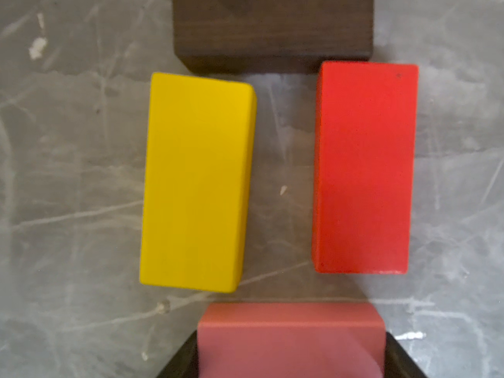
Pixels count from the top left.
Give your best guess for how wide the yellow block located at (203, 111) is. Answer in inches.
1.2 in
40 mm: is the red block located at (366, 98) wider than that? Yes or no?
no
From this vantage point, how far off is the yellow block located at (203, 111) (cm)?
7.7 cm
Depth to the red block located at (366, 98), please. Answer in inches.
3.1 in
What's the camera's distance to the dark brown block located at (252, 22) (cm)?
7.7 cm
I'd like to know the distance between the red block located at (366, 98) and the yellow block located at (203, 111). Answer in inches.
1.9 in
